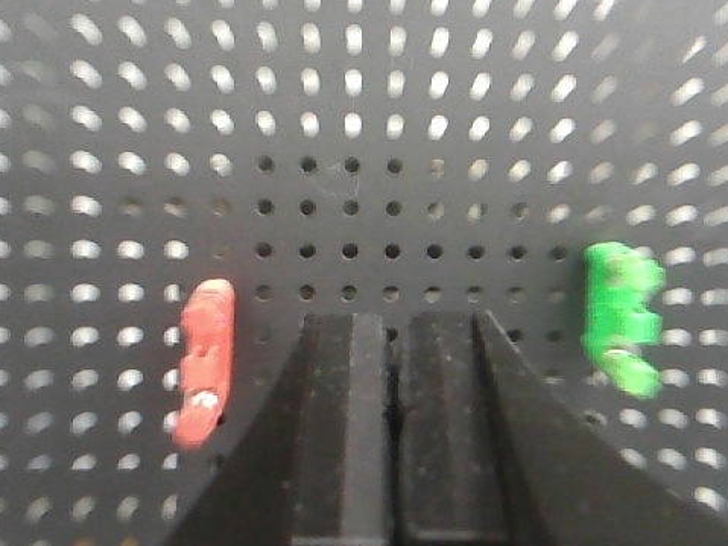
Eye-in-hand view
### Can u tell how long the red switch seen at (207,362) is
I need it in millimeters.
57

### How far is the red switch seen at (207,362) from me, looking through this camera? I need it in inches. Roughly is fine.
10

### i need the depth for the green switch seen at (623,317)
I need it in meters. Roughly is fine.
0.25

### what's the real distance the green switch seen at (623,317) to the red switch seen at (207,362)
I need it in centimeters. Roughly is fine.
14

